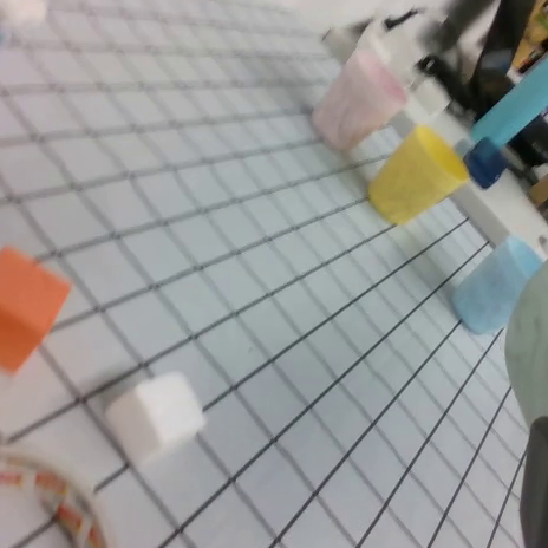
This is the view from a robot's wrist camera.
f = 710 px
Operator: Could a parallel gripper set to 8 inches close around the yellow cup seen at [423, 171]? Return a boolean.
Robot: true
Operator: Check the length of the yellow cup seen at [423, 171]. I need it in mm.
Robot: ~114 millimeters
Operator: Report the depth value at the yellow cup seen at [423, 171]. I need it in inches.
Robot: ~32.0 inches
